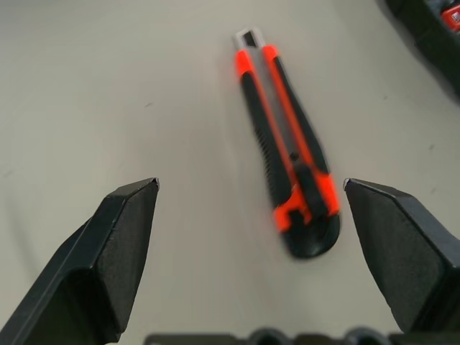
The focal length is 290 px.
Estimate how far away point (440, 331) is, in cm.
6.1
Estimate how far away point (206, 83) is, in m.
0.191
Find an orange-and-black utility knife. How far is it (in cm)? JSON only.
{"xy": [300, 183], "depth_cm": 16.3}
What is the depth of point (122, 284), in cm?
7.0
